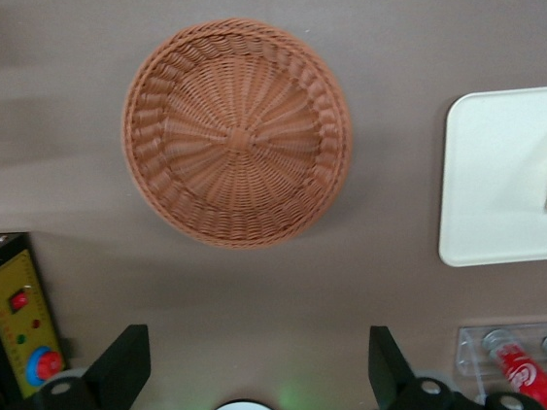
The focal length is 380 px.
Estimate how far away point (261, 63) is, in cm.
48.5
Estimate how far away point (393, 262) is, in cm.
60.7
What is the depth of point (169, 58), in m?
0.452
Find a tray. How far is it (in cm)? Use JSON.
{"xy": [502, 137], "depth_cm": 53.3}
